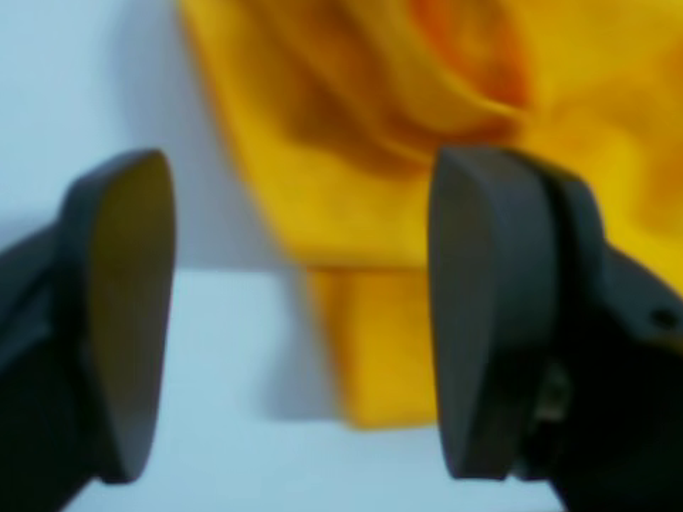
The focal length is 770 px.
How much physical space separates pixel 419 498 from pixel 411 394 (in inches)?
1.19

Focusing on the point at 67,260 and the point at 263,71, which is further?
the point at 263,71

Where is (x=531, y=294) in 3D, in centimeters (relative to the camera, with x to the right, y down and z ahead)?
(2.1, 0.4, 8.6)

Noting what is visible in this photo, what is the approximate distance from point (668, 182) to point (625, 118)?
0.060 feet

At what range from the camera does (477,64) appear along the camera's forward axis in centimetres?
17.9

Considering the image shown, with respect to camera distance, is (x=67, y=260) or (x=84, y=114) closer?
(x=67, y=260)

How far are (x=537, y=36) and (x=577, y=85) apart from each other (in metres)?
0.015

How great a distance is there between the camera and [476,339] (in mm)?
92

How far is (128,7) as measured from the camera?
0.193 meters

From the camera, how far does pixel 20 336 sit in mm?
81

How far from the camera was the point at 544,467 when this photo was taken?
3.71 inches

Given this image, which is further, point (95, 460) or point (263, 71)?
point (263, 71)

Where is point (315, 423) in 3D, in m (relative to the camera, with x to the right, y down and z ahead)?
(-0.007, 0.045, 0.207)

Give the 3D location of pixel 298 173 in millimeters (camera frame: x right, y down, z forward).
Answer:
(-11, -20, 190)

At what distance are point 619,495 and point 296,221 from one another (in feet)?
0.384

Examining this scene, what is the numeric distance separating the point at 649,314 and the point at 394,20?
4.40 inches

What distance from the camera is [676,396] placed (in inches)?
2.98

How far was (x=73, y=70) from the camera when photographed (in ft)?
0.651

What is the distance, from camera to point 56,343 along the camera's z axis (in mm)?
84

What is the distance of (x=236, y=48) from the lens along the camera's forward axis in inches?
7.40

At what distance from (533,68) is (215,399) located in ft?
0.388
